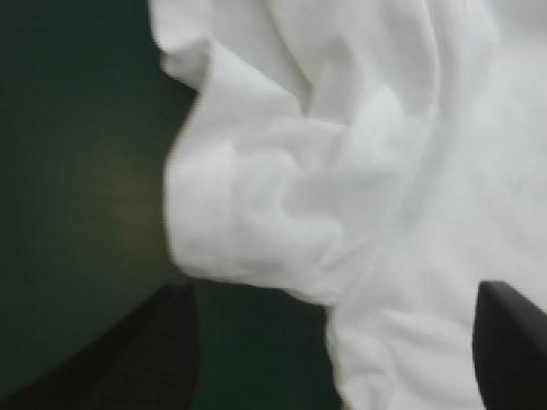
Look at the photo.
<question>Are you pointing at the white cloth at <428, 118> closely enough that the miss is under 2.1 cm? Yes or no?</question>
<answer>No.</answer>
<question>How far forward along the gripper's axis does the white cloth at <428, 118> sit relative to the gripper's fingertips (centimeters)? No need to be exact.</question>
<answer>12</answer>
